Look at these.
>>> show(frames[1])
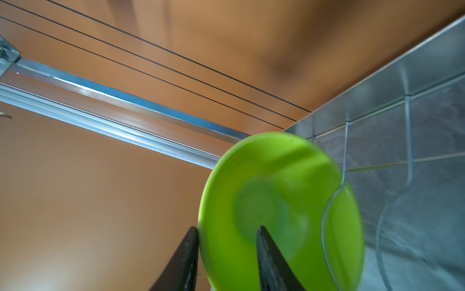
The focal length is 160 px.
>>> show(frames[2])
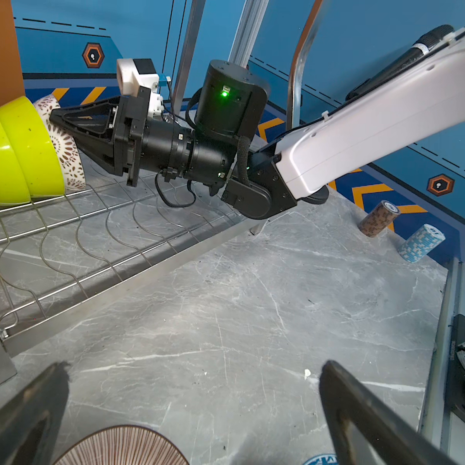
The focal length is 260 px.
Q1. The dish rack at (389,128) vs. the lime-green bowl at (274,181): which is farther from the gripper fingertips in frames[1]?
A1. The dish rack

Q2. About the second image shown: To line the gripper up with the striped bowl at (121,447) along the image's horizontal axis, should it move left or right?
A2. Left

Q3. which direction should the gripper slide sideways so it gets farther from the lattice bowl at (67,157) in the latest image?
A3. Right

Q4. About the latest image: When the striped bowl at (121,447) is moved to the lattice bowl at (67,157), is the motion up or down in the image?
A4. Up

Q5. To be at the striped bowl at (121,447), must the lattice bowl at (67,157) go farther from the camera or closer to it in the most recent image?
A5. Closer

